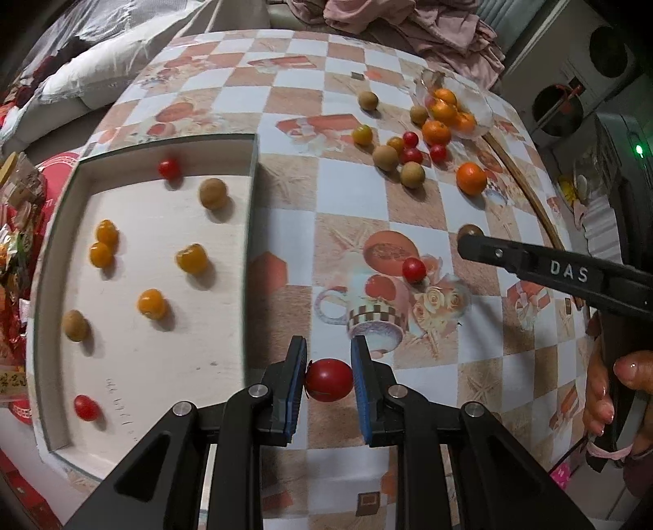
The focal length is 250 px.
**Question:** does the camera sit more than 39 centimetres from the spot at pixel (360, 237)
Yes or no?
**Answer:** No

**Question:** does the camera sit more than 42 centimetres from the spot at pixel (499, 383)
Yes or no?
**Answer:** No

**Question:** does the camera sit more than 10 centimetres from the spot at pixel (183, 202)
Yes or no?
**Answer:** Yes

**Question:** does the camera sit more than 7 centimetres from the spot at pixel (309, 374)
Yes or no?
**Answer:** Yes

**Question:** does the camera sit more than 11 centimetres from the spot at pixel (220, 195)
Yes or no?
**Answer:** Yes

